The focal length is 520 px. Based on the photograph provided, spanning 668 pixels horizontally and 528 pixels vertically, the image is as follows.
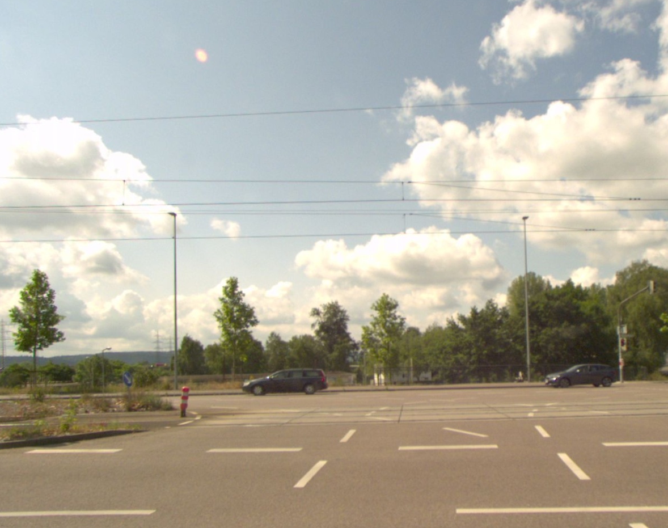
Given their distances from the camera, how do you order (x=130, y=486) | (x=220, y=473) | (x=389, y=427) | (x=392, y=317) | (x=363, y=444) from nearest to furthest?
(x=130, y=486) < (x=220, y=473) < (x=363, y=444) < (x=389, y=427) < (x=392, y=317)

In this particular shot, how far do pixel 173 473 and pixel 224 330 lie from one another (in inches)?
1258

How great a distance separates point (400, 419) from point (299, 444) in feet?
13.5

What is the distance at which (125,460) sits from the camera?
8.67 m

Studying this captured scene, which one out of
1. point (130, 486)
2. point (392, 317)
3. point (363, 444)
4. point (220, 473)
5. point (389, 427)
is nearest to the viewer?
point (130, 486)

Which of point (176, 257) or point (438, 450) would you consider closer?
point (438, 450)

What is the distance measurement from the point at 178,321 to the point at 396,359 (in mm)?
15357

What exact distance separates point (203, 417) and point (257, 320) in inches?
913

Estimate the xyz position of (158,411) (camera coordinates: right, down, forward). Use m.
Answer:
(-5.08, 4.30, 15.78)

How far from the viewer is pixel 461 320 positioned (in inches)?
2561

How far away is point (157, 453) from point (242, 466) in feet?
7.26

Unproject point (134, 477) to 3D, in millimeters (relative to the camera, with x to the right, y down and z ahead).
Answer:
(-2761, 2956, 7404)

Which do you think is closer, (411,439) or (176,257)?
(411,439)

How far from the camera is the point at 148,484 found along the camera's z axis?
6.96 metres

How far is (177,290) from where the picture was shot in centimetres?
3861

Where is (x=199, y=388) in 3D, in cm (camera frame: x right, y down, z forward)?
(-925, 867, 3733)

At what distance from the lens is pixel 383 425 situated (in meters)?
11.6

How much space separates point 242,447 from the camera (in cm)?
949

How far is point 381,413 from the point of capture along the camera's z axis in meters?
14.8

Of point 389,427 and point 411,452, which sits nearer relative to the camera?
point 411,452

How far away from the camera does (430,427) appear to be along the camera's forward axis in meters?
10.6

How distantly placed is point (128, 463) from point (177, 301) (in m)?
31.6

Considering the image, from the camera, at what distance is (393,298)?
1522 inches
